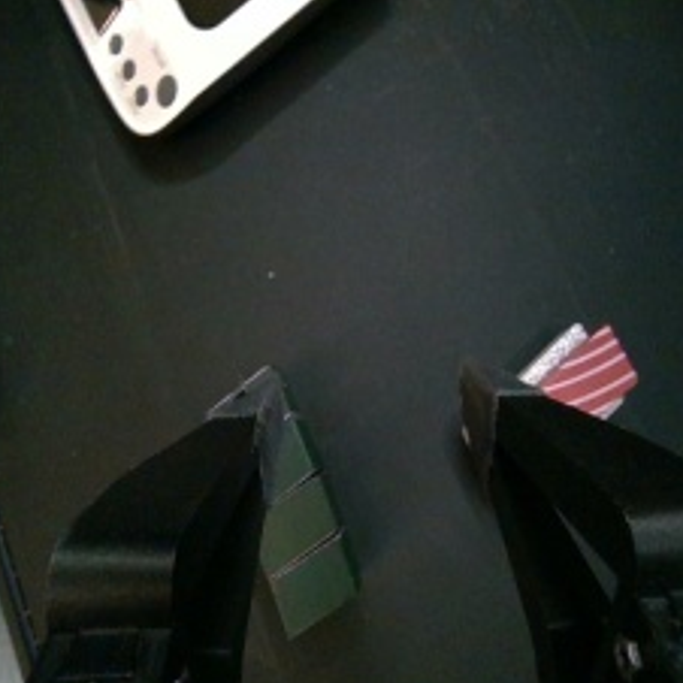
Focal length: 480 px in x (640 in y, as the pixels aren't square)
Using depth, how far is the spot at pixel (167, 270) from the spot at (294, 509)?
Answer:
Roughly 125 millimeters.
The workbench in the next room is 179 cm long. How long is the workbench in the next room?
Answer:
179 cm
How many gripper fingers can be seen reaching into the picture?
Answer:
There are two gripper fingers.
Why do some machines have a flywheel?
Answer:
A flywheel stores rotational energy and helps keep the machine's speed steady.
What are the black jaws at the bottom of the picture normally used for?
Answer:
Gripping and picking things up
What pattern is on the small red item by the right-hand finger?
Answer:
Stripes
